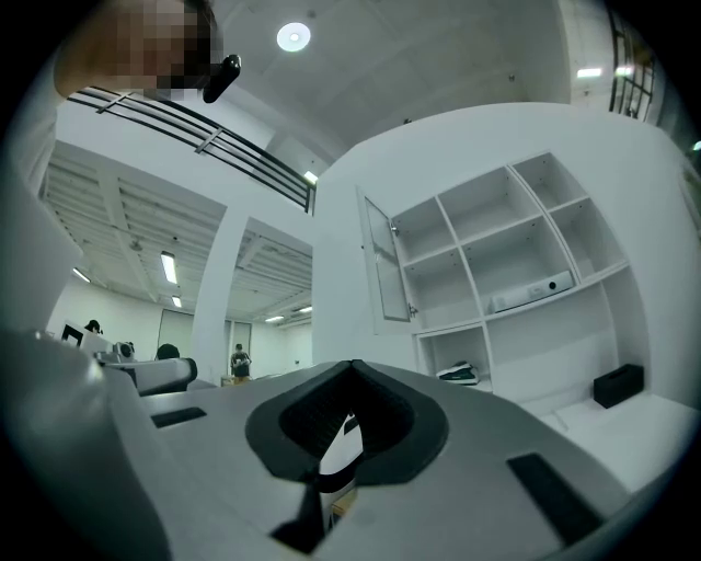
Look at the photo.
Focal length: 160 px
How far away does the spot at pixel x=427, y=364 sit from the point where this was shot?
Close to 66.4 centimetres.
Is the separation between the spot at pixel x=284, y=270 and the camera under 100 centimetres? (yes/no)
No
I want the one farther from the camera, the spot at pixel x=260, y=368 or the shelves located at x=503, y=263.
The more distant is the spot at pixel x=260, y=368.
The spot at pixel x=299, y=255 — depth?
It's about 241.4 centimetres away.
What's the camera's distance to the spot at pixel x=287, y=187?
That's 209.3 centimetres.
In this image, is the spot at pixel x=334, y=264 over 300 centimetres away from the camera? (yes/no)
No
